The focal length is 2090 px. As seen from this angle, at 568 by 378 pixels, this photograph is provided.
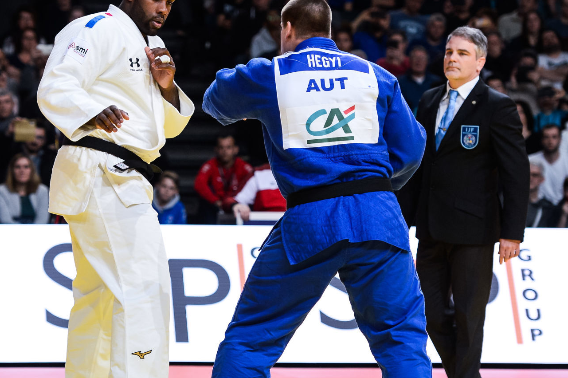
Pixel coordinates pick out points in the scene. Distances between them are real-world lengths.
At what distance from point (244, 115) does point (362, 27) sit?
16746 millimetres

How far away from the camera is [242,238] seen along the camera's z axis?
15.1 m

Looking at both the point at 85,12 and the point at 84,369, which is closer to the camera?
the point at 84,369

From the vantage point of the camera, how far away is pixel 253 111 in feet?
25.8

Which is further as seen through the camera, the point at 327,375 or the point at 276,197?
the point at 276,197

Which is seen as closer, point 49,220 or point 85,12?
point 49,220

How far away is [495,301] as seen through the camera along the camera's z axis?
14.9m

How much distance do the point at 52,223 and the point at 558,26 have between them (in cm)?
1133

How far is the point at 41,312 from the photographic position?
46.0ft

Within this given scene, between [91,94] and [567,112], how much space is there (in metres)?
15.3

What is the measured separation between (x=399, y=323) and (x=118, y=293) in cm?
131

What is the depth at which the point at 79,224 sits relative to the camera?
8512 millimetres

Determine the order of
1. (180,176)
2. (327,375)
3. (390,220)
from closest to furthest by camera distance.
(390,220) → (327,375) → (180,176)

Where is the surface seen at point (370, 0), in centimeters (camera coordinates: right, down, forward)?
(107, -234, 2604)

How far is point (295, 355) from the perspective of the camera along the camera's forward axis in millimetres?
14303

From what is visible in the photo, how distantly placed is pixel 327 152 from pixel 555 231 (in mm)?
8008

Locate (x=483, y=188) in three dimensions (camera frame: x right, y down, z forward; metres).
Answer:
(1.00, 0.00, 10.54)

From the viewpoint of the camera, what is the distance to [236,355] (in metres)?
7.55

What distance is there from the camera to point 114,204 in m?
8.38

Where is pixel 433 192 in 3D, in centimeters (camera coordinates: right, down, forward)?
(76, 2, 1066)

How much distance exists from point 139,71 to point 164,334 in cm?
108

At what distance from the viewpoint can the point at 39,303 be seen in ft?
46.1

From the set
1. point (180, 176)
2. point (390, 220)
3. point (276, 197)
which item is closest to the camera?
point (390, 220)
